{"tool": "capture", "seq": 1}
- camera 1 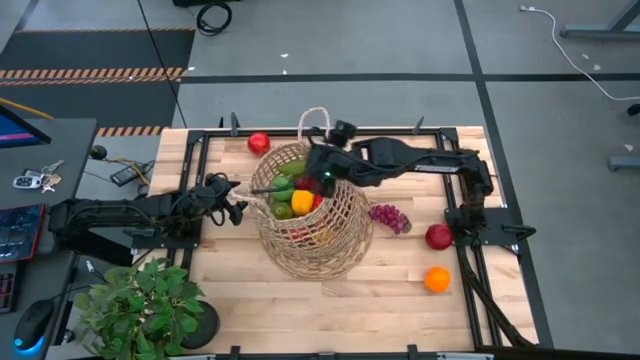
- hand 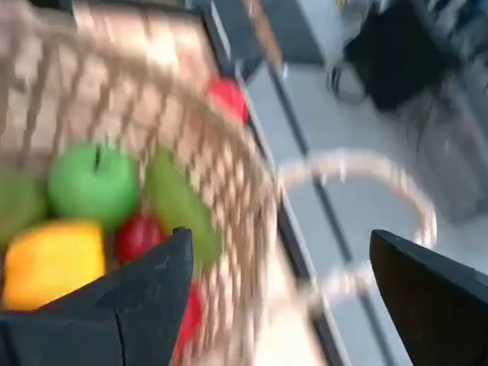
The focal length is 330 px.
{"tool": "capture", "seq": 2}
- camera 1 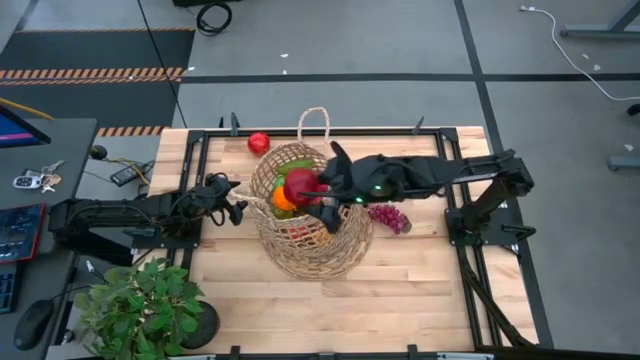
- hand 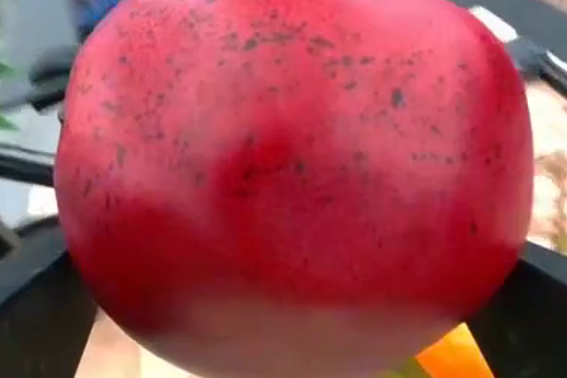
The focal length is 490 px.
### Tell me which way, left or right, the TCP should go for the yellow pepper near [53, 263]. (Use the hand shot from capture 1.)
Left

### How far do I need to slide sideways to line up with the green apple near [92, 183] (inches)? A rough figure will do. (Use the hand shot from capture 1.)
6 inches to the left

